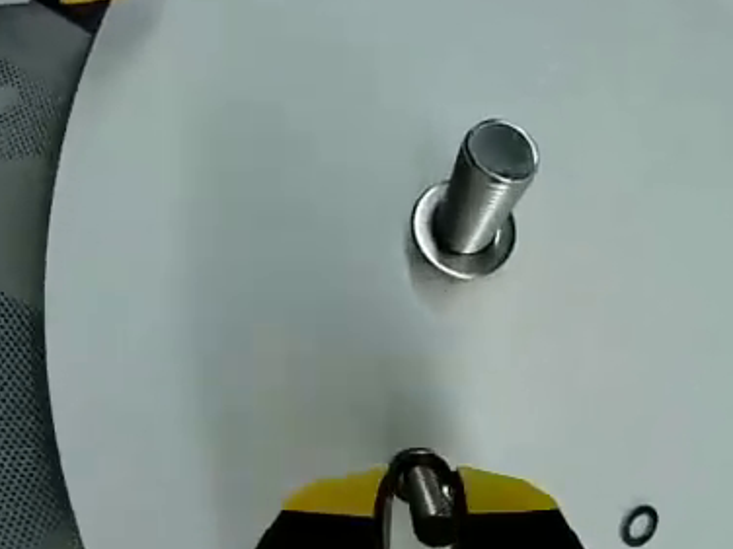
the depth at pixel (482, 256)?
Close to 5.3 inches.
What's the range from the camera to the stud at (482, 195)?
3.9 inches, roughly.
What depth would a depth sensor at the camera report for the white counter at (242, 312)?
Around 5.9 inches.
